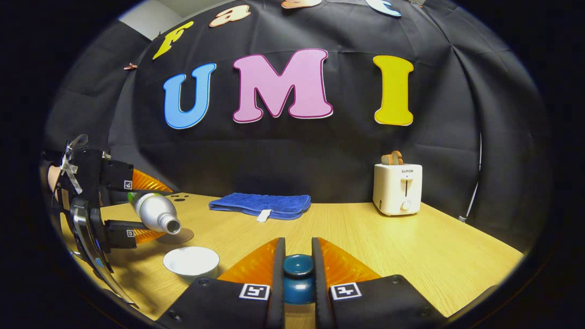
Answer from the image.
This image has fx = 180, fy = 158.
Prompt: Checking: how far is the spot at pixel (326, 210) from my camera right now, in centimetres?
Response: 57.7 centimetres.

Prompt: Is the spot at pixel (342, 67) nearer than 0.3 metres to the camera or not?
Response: No.

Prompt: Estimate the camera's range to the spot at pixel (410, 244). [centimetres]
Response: 25.7 centimetres.

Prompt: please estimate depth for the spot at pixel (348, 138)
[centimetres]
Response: 59.6 centimetres.

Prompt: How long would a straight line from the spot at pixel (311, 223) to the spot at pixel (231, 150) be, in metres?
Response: 0.451 metres.

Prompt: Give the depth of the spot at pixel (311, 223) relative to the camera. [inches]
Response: 18.2 inches.

